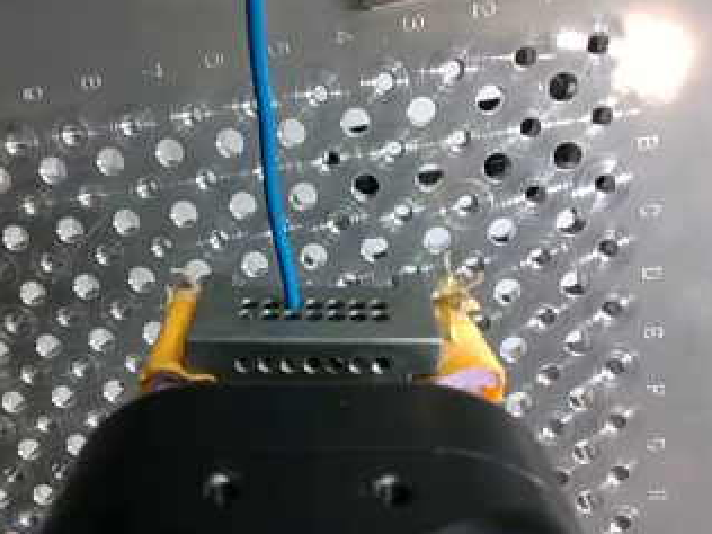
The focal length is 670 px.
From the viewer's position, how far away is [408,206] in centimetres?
21.5

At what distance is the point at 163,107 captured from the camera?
0.688ft

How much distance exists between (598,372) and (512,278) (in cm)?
4.3

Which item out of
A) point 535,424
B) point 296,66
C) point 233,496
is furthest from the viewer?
point 535,424

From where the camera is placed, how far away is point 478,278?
22.0 centimetres

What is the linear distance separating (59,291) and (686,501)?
8.96 inches

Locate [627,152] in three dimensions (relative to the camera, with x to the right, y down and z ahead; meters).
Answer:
(0.080, -0.034, 0.206)

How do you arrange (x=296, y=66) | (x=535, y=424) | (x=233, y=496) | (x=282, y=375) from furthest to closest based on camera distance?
1. (x=535, y=424)
2. (x=296, y=66)
3. (x=282, y=375)
4. (x=233, y=496)

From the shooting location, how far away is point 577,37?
19.8 cm

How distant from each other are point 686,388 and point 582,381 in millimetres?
32

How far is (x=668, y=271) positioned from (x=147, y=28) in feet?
0.578

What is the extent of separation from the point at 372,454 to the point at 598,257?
0.520 ft

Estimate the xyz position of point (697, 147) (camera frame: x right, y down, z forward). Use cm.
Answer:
(9.9, -3.5, 20.5)

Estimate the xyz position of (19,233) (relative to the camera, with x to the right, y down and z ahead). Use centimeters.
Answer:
(-11.5, -1.2, 22.4)

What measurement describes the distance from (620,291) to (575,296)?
0.013 meters

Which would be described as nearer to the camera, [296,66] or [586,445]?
[296,66]

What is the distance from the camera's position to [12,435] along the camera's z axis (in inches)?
9.75

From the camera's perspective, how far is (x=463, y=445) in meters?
0.079

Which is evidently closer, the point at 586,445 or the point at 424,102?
the point at 424,102

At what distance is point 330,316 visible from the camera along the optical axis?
4.71 inches

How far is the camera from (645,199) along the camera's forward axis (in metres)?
0.210

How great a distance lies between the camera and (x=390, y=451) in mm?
78

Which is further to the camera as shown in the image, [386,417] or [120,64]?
[120,64]
